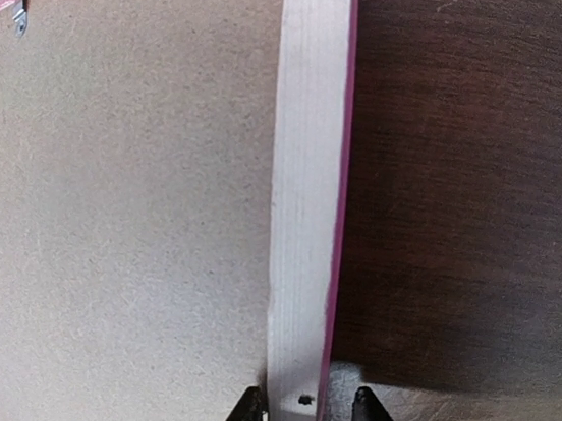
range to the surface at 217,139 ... 0.09 metres
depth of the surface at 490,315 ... 0.08 metres
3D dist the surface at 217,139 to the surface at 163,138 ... 0.02 metres
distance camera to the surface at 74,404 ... 0.15 metres
